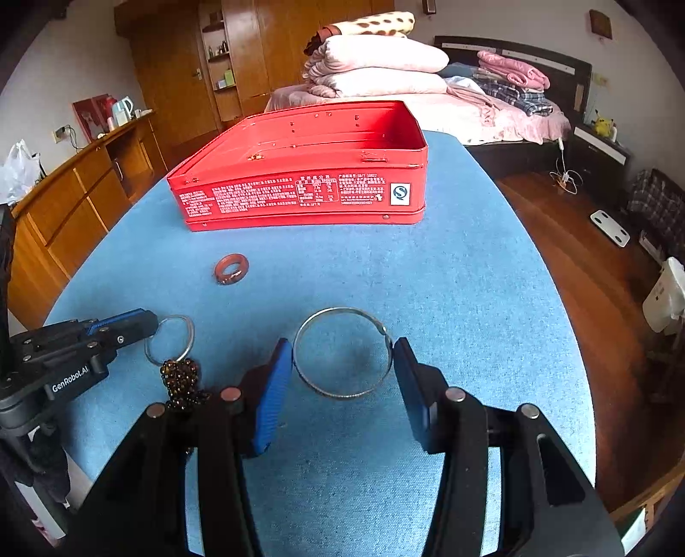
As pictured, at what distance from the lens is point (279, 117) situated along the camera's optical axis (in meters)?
0.349

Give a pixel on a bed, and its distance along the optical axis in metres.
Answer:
(492,116), 0.976 metres

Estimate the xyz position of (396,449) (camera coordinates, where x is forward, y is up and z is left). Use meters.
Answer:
(0.106, -0.080, -0.025)

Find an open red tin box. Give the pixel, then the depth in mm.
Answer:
(308, 172), 192 mm

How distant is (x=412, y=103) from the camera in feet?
2.944

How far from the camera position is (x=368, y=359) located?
0.462 ft

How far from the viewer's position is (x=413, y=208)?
0.676 ft

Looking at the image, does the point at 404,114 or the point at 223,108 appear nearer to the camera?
the point at 404,114

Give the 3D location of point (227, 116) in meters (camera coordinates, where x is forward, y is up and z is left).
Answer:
(2.763, 2.190, 1.550)

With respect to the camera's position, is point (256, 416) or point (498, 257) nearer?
point (256, 416)

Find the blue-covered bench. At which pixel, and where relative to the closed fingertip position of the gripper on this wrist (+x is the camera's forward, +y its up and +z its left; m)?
[471, 279], offset (0.042, 0.038, -0.090)

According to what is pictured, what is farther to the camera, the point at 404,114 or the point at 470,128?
the point at 470,128

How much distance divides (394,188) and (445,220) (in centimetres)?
6.0

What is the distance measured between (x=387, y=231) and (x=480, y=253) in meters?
0.079

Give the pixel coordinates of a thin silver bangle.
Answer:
(343, 352)

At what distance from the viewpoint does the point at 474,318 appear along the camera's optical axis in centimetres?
15.0

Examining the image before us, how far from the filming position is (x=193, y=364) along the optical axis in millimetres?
143

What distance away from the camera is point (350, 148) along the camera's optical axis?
0.360 m

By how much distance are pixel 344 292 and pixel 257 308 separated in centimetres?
6.1

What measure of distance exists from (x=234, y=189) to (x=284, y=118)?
0.225 m

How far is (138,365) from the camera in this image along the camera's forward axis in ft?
0.476
